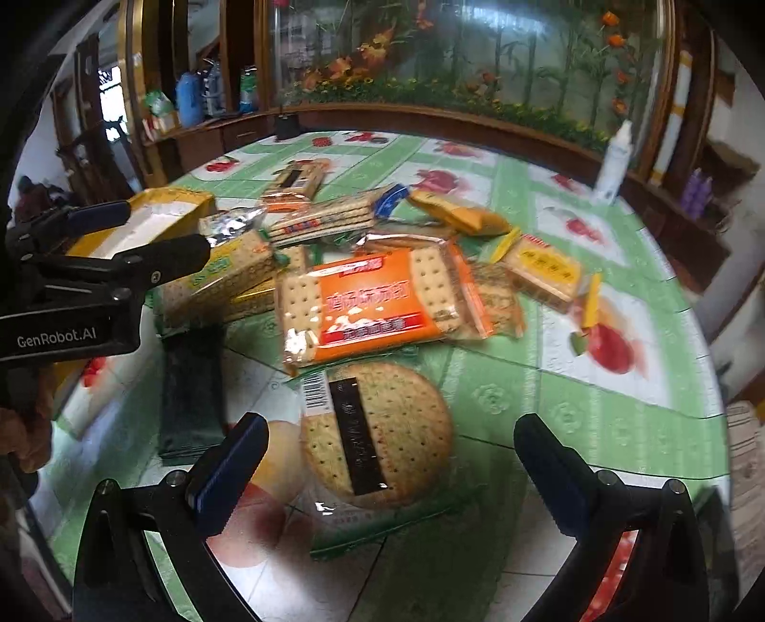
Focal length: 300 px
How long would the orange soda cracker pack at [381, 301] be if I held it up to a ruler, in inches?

It measures roughly 4.5 inches.

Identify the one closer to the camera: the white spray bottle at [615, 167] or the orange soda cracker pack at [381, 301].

That would be the orange soda cracker pack.

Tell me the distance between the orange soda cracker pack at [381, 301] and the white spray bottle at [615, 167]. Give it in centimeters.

Roughly 50.8 centimeters.

